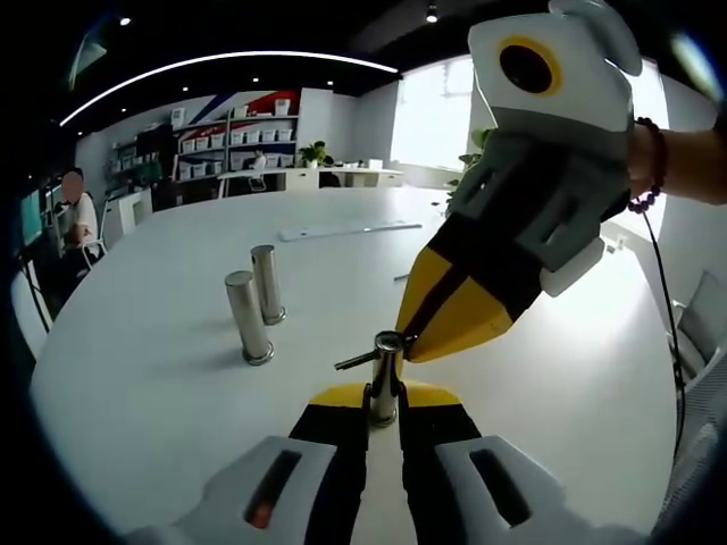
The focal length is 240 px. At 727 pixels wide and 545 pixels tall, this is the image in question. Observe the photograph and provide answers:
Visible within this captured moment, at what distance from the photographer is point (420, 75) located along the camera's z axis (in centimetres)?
292.4

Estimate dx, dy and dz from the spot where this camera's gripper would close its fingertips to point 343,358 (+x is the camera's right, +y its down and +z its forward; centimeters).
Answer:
(-2.9, 0.1, 5.1)

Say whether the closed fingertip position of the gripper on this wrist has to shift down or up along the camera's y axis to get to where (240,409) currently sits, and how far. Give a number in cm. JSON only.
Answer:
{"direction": "down", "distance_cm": 2.3}

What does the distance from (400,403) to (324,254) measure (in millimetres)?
268

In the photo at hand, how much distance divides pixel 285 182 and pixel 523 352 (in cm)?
282.7

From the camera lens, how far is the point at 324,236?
1.305ft

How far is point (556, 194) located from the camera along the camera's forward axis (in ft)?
0.250

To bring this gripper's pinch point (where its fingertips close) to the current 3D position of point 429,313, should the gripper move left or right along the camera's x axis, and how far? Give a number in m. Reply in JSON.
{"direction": "right", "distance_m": 0.019}

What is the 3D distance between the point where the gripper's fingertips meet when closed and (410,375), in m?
0.047

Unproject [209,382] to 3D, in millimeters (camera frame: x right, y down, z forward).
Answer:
(-116, 73, 123)

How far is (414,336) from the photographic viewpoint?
0.341 ft

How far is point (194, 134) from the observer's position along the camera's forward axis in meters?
3.140

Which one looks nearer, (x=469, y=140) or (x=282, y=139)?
(x=469, y=140)

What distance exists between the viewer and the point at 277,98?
3760mm

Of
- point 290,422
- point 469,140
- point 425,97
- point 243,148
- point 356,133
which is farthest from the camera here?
point 356,133

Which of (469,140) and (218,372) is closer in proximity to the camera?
(218,372)

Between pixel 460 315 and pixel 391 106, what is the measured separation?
189.70 inches

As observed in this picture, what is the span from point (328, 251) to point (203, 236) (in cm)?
26.7

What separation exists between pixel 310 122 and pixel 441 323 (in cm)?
551.3

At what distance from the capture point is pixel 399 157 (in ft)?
12.575

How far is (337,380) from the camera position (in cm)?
14.8

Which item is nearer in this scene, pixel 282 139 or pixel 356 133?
pixel 282 139

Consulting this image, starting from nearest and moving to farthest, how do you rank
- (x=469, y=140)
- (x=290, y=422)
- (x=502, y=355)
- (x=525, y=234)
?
(x=525, y=234)
(x=290, y=422)
(x=502, y=355)
(x=469, y=140)

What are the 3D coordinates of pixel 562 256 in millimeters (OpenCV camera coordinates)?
(67, -7, 68)

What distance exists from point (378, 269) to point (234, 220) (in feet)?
1.261

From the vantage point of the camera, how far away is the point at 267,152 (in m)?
4.072

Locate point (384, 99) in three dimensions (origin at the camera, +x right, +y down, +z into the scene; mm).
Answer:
(115, -3466, 3793)
